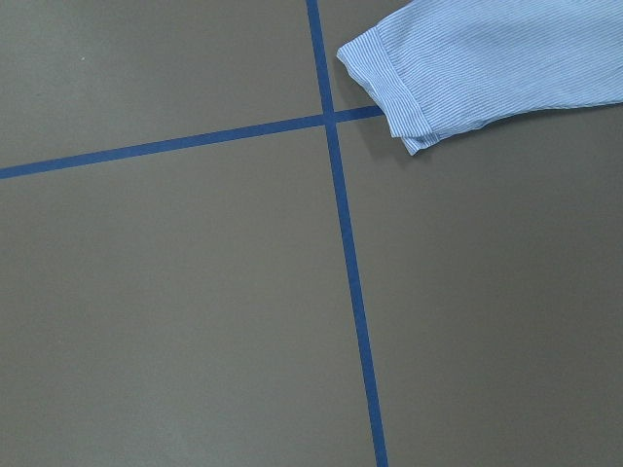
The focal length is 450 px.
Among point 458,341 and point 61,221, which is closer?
point 458,341

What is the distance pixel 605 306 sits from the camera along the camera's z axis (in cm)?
35.6

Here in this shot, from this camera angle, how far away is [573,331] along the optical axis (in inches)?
14.07

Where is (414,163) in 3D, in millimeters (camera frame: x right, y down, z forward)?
(84, -60, 374)

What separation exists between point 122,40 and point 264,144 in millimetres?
160

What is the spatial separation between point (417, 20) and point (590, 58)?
5.62 inches

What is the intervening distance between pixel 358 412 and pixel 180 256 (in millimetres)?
194

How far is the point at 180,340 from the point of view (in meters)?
0.38

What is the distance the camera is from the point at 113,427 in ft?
1.24

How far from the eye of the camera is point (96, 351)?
38.2 cm

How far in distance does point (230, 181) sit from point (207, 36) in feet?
0.42

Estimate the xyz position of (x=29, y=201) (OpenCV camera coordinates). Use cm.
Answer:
(-24.6, -3.0, 39.4)

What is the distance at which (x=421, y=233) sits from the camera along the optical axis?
1.213 ft

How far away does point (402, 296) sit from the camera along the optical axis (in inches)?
14.46

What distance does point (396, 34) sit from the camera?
36.5cm

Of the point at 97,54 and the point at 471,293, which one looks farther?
the point at 97,54

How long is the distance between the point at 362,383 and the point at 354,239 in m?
0.12

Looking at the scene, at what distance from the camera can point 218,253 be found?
0.38m

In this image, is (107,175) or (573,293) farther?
(107,175)

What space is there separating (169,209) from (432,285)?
0.23 meters

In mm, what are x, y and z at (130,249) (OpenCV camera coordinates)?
(-154, 11, 385)
